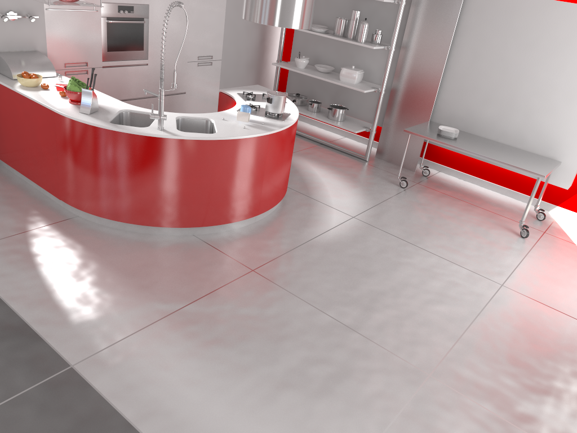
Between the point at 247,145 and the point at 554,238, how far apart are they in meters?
3.43

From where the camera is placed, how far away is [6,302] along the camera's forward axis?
10.4 ft

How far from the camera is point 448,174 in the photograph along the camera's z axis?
21.4 feet

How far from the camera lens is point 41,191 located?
14.8 feet

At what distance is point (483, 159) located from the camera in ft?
19.5

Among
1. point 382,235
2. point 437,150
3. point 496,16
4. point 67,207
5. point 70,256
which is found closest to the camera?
point 70,256

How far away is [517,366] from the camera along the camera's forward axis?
333 cm

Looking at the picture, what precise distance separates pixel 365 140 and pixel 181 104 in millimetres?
2613

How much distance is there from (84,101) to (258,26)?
12.4 ft

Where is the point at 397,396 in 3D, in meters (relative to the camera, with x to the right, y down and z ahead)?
(0.64, 1.05, 2.93)

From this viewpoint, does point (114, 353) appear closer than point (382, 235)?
Yes

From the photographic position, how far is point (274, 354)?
122 inches

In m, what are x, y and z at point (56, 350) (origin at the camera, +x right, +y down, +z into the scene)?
(-1.33, 0.77, 2.86)

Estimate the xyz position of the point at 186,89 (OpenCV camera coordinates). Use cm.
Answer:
(-132, -164, 644)

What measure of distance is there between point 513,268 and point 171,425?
335 cm

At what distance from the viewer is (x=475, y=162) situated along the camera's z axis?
629 cm

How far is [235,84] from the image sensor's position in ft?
23.4

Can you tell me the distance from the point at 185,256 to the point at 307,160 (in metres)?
2.75

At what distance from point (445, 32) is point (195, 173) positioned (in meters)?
3.57

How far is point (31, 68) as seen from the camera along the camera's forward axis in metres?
4.55

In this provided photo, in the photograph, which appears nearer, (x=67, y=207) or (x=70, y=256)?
(x=70, y=256)

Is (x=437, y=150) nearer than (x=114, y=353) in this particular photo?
No

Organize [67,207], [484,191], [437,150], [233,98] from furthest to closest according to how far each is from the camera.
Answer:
1. [437,150]
2. [484,191]
3. [233,98]
4. [67,207]
